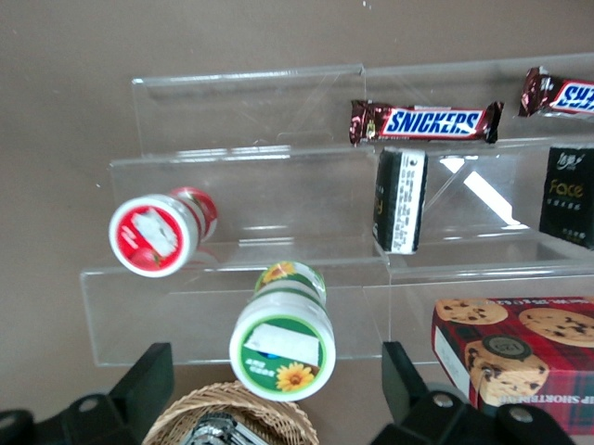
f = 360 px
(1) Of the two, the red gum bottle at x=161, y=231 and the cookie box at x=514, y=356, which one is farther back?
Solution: the red gum bottle
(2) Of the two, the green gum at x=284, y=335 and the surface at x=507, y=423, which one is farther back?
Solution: the green gum at x=284, y=335
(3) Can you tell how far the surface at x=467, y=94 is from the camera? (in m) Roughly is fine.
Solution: 0.37 metres
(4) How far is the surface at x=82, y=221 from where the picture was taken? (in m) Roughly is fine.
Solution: 0.41 metres
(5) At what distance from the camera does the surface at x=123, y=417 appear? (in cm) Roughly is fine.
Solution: 10 centimetres
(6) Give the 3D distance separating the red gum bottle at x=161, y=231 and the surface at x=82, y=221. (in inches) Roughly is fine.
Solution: 9 inches
